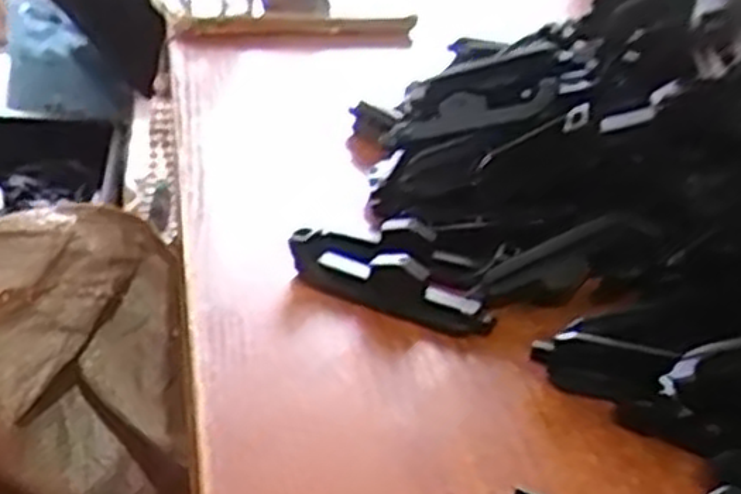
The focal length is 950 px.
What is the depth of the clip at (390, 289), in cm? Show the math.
Opposite edges: (290, 249), (493, 319)
Physical span ≈ 7.5 cm
Apparent span = √((493 - 290)² + (319 - 249)²) = 215 px
Depth = focal length · physical span / apparent span = 950 · 7.5 / 215 = 33.1 cm
